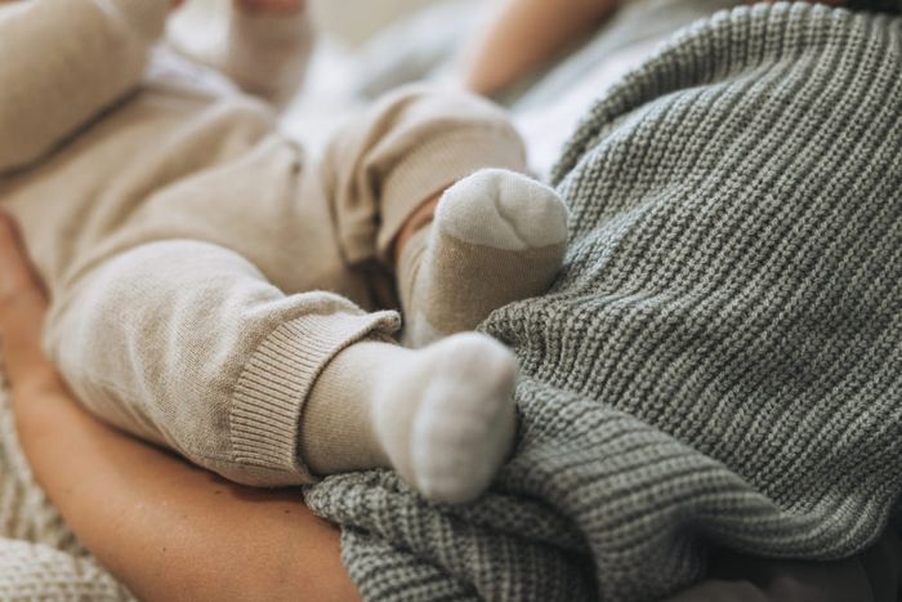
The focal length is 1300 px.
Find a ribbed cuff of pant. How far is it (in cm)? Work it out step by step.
Pixel: (289, 391)
Edge pixels: (241, 478), (339, 313)
Size in pixels = sqrt((339 - 241)^2 + (478 - 313)^2) = 192 px
Real size: about 7.6 cm
Distance from the camera = focal length * real size / size in pixels = 1300 * 7.6 / 192 = 51.5 cm
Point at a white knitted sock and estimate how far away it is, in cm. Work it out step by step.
Pixel: (416, 413)
Edge pixels: (303, 420), (512, 410)
Size in pixels = sqrt((512 - 303)^2 + (420 - 410)^2) = 209 px
Real size: about 7.4 cm
Distance from the camera = focal length * real size / size in pixels = 1300 * 7.4 / 209 = 46.0 cm
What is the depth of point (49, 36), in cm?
69.6
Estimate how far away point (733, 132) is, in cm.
55.7
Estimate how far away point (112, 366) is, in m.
0.579
